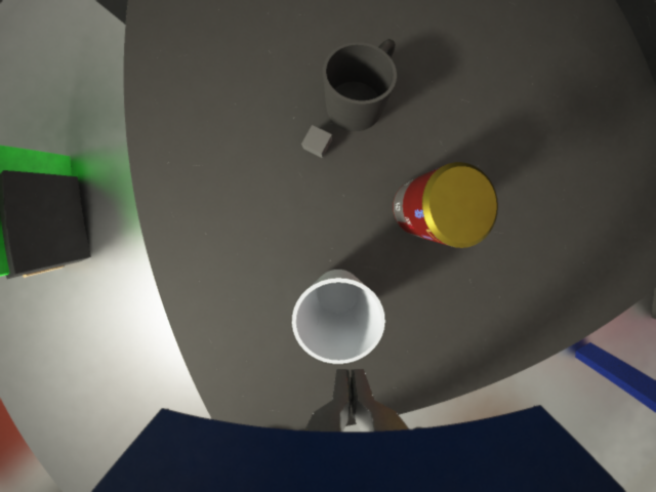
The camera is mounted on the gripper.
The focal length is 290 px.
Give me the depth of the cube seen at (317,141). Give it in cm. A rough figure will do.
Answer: ~29 cm.
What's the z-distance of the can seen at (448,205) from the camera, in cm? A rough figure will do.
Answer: ~20 cm.
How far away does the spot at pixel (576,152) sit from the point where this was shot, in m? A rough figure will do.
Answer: ~0.30 m.
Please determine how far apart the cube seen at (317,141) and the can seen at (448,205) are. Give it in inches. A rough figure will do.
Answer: ~6 in.
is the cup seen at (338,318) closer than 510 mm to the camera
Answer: Yes.
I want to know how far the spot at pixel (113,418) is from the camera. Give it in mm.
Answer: ~1300 mm.
